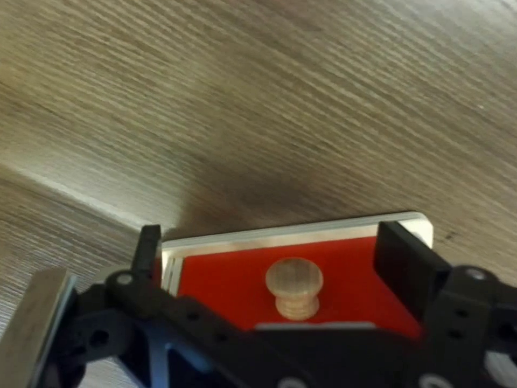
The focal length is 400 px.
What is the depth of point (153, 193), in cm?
22.3
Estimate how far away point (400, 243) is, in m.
0.142
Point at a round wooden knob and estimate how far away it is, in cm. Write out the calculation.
Position in the image: (294, 283)
Opposite edges: (267, 289), (321, 289)
Apparent size = 321 − 267 = 54 px
Real size ≈ 2.2 cm
Depth = focal length × real size ÷ apparent size = 400 × 2.2 ÷ 54 = 16.3 cm
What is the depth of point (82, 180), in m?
0.224
